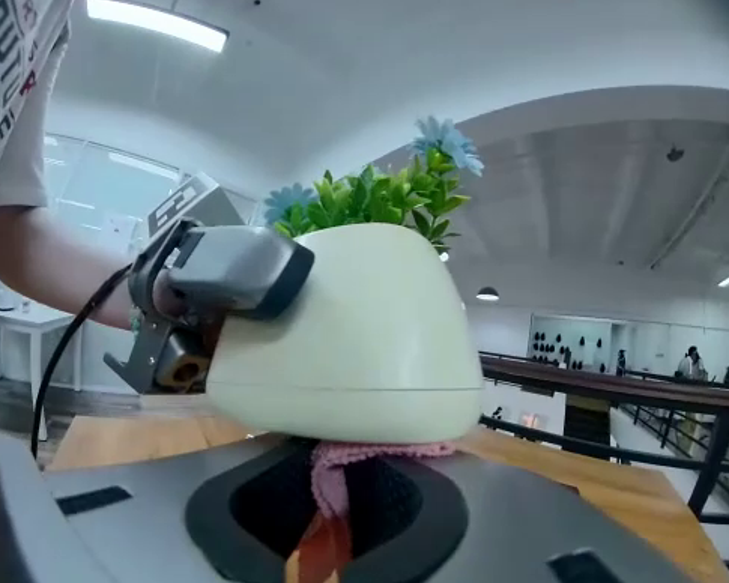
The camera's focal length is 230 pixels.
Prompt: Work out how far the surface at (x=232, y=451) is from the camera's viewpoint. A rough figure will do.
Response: Its depth is about 60 mm.

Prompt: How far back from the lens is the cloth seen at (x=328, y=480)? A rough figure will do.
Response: Around 75 mm.

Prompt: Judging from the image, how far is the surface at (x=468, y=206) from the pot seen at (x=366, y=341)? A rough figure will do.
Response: That's roughly 4539 mm.

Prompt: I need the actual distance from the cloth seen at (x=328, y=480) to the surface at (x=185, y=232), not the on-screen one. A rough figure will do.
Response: roughly 148 mm

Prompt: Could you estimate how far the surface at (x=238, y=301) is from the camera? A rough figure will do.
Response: The depth is 64 mm.

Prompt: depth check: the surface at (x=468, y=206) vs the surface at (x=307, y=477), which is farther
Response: The more distant is the surface at (x=468, y=206).

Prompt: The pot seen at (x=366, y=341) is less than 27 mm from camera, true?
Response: no

